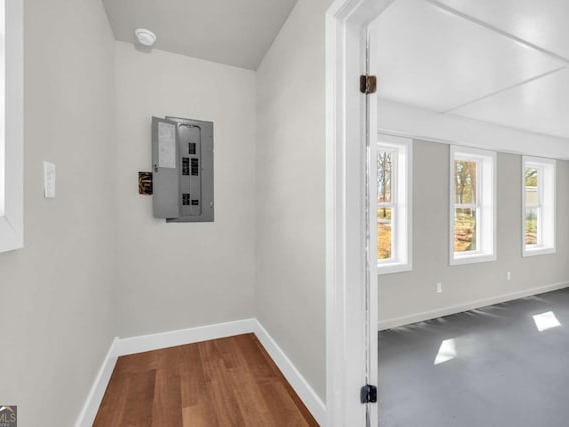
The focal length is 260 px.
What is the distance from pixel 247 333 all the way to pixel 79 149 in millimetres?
1976

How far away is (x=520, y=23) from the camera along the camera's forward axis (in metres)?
1.52

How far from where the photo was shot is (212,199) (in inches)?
90.2

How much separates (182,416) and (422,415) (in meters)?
1.42

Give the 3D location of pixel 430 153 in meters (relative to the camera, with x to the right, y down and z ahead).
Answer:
(1.63, -0.67, 2.97)

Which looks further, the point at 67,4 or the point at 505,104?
the point at 505,104

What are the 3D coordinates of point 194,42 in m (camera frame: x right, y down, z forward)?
(-0.73, -1.37, 2.03)

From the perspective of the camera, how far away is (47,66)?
925 millimetres

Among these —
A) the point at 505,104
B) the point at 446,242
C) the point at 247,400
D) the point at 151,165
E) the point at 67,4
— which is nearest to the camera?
the point at 67,4

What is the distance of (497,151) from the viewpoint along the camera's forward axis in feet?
10.3

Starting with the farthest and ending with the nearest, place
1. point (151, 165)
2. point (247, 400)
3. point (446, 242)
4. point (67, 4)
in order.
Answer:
point (446, 242) → point (151, 165) → point (247, 400) → point (67, 4)

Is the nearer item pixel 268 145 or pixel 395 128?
pixel 268 145

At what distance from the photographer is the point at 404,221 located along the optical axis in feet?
9.59

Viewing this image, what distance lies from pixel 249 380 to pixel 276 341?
13.0 inches

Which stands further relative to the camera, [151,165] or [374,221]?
[151,165]

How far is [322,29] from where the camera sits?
1.40 meters

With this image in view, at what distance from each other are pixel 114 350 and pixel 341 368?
1.71m

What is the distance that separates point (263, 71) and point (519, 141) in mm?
2795

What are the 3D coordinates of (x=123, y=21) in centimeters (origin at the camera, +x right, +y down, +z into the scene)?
(-115, -136, 177)

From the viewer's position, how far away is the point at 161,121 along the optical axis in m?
2.06

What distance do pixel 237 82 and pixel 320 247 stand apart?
6.01 feet

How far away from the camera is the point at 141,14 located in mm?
1719

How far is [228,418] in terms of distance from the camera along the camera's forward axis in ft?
4.69
